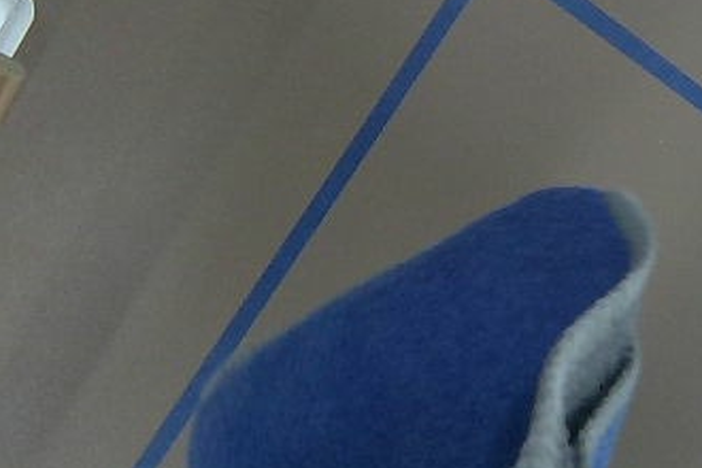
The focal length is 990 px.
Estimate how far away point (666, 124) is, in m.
0.505
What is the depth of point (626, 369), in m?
0.158
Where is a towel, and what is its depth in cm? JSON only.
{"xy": [409, 449], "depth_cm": 12.5}
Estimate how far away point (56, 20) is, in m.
0.333
